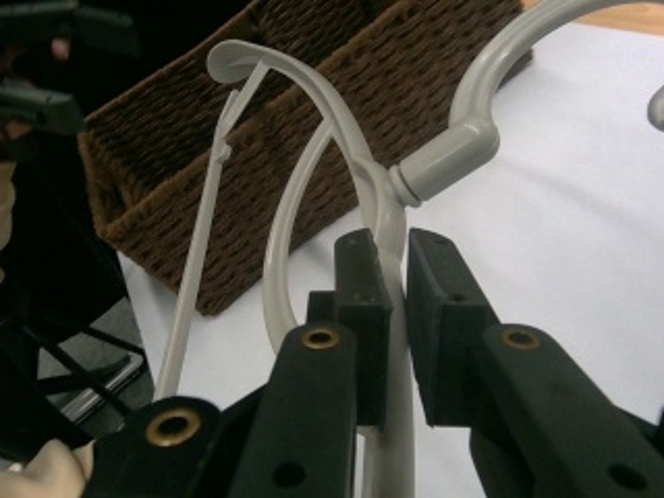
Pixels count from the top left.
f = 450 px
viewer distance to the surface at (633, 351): 23 cm
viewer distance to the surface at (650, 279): 25 cm
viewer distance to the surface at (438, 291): 8 cm
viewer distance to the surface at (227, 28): 51 cm
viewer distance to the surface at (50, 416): 53 cm
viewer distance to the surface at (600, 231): 28 cm
